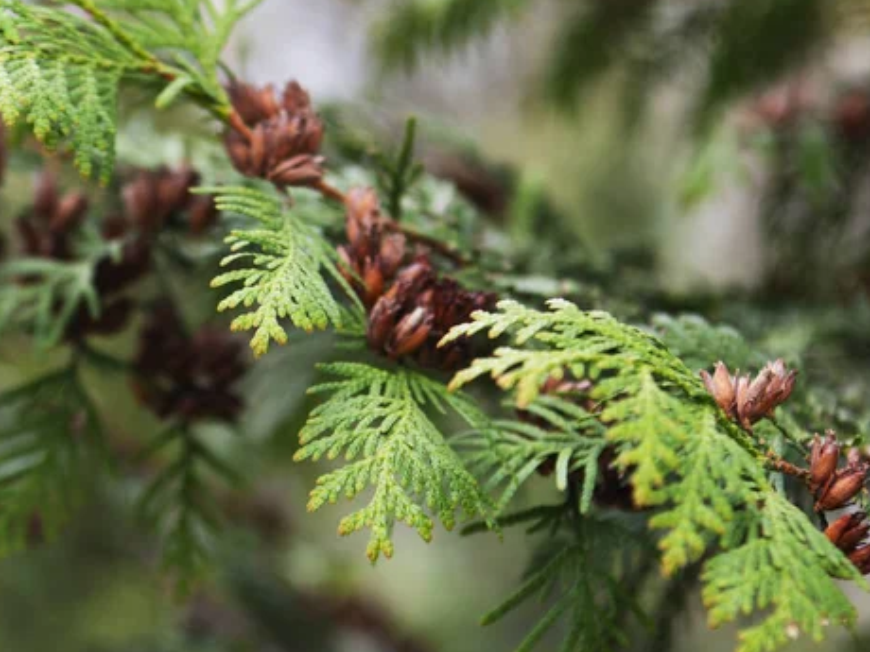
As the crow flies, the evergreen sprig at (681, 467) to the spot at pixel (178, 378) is 13.0 centimeters.
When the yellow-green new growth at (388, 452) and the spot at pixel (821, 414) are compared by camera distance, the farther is the spot at pixel (821, 414).
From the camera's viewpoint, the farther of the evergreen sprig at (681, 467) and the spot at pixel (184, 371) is the spot at pixel (184, 371).
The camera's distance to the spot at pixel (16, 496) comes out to 27.7 centimeters.
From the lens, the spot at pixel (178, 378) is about 27.7 centimeters away.
